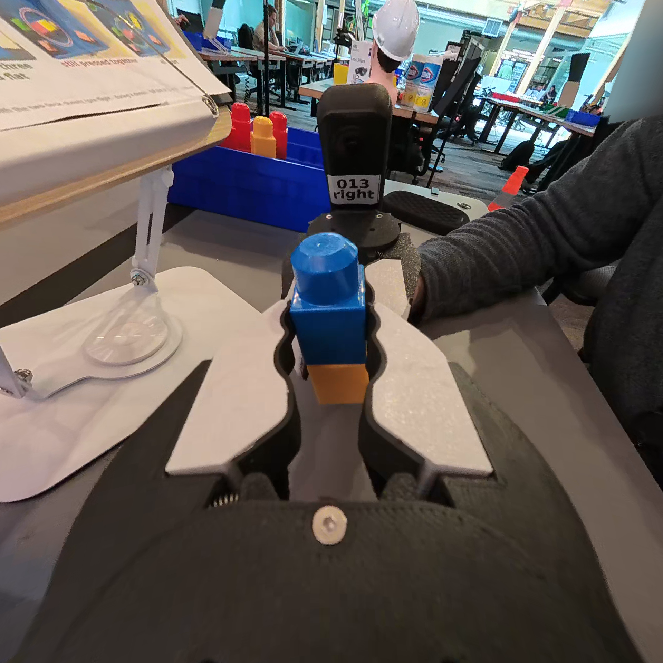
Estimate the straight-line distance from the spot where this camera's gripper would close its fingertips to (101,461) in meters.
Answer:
0.193

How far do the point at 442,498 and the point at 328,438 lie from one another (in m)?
0.176

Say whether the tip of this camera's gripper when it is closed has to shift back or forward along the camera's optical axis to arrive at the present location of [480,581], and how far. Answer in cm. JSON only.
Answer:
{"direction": "back", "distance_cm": 10.0}

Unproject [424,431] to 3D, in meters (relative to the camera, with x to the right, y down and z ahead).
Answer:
(0.023, 0.025, 0.070)

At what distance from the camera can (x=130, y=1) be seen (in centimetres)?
19.1

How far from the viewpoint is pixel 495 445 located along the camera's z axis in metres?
0.066

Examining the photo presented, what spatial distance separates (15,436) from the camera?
0.190 m

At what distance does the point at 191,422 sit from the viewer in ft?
0.235

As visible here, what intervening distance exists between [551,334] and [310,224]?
0.350m

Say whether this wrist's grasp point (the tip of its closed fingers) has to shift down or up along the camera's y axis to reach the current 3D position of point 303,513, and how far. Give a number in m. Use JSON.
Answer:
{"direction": "down", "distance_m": 0.043}

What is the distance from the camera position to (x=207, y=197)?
43.9cm

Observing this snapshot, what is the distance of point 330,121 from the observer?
0.167 metres

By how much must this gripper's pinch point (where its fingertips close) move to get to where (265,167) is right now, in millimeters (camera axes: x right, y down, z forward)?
(-91, -216, 242)

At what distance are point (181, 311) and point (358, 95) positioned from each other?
24.6 cm

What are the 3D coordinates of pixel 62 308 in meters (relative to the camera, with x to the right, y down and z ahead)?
(-0.262, -0.022, 0.271)

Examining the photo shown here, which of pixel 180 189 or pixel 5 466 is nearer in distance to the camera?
pixel 5 466

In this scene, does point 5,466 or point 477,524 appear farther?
point 5,466

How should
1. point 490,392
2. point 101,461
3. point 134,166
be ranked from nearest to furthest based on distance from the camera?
point 134,166 → point 101,461 → point 490,392

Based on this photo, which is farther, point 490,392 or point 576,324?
point 576,324

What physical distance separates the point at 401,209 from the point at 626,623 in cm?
56.6

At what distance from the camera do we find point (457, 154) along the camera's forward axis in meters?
4.462

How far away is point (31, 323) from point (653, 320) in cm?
58.8

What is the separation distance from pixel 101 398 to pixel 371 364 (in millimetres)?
228

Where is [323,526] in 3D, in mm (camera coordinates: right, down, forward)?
(-2, 36, 51)

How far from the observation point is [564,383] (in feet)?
1.010

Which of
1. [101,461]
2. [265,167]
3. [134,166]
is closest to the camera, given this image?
[134,166]

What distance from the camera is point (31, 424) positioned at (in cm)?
19.7
